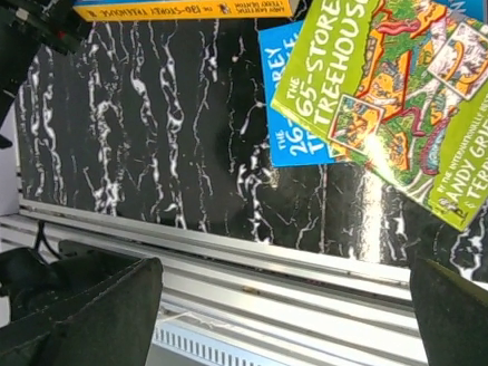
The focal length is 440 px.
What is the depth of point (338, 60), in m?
0.351
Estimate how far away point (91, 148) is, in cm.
62.0
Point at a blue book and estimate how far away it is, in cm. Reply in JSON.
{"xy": [293, 146], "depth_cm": 41.3}
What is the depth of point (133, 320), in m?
0.122
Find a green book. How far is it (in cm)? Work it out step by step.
Position in the image: (430, 96)
Opposite edges: (383, 177), (455, 12)
Size in pixels = √((455 - 383)² + (177 - 12)²) = 180 px
Real size ≈ 12.7 cm
Distance from the camera = focal length · real size / size in pixels = 440 · 12.7 / 180 = 31.0 cm
